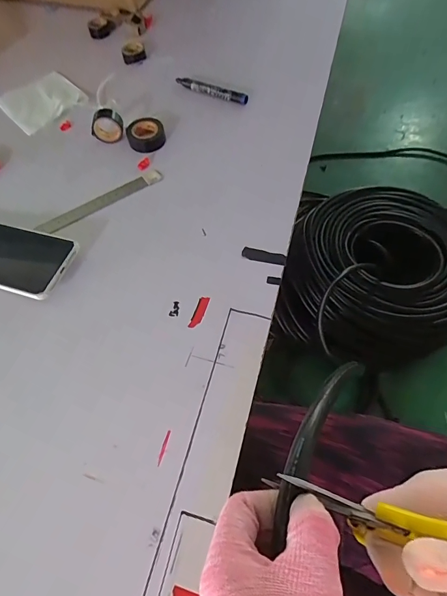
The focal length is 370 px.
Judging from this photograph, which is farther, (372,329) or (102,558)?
(372,329)

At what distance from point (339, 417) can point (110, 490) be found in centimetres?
33.0

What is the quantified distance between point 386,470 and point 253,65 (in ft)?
3.890

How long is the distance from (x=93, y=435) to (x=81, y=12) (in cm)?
77.6

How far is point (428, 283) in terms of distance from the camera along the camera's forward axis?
3.197 ft

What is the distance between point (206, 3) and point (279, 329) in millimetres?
799

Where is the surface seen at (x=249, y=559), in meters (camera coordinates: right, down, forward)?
(0.013, 0.136, 0.195)

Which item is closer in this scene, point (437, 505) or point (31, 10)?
point (437, 505)

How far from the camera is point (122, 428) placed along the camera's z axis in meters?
0.561

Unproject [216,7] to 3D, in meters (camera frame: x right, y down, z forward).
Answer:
(-0.015, -0.631, 0.815)

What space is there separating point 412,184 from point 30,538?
1657 millimetres

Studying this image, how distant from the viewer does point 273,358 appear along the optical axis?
3.534ft

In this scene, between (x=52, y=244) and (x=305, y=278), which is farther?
(x=305, y=278)

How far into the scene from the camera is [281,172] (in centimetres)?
80.4

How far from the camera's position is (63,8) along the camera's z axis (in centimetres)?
73.6

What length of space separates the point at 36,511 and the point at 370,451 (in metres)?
0.421

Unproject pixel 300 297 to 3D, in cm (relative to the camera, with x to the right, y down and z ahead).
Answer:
(21.6, -0.3, 105.9)

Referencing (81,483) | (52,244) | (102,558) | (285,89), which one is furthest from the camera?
(285,89)

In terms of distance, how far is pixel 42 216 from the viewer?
19.54 inches

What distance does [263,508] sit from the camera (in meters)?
0.223

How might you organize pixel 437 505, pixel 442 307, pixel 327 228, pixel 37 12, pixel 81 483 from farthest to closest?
pixel 327 228
pixel 442 307
pixel 37 12
pixel 81 483
pixel 437 505

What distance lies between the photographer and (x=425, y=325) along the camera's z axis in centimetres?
94.6

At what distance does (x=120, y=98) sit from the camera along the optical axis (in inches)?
23.25
